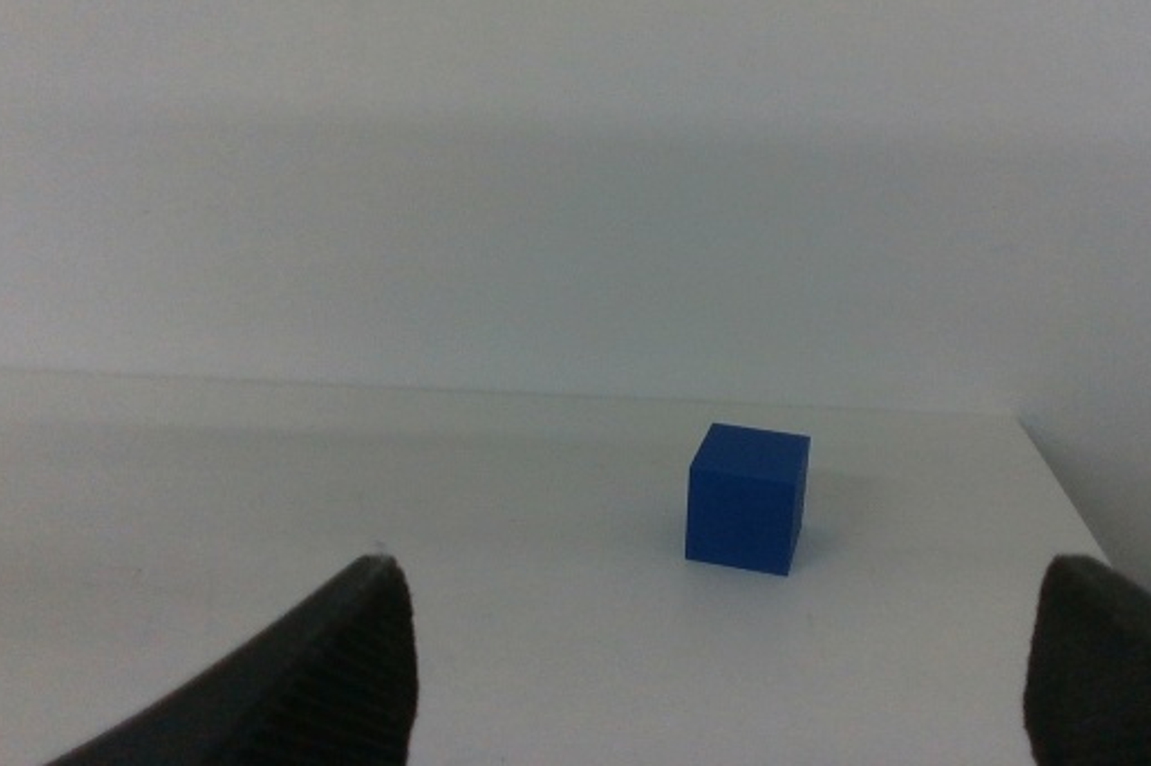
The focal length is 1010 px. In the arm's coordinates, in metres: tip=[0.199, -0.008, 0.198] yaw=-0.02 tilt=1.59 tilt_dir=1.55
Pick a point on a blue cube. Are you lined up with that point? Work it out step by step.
Blue cube: pixel (751, 462)
Where the gripper would land if lowered vertically: below the image
Error right in the image: about 0.034 m
Error up in the image: about 0.329 m
Image right, in the arm's axes = (cos(yaw), sin(yaw)) = (cos(-0.02), sin(-0.02)) = (1.000, -0.020)
Image up, in the arm's axes = (-sin(yaw), cos(yaw)) = (0.020, 1.000)
Move = error right * image right + error up * image up = 0.034 * (1.000, -0.020) + 0.329 * (0.020, 1.000) = (0.041, 0.328) m
New position = tip + move = (0.199, -0.008) + (0.041, 0.328) = (0.240, 0.320) m
Length of the move = sqrt(0.041^2 + 0.328^2) = 0.331 m
Lined up (within 0.02 m)? 0.331 >= 0.02, so no
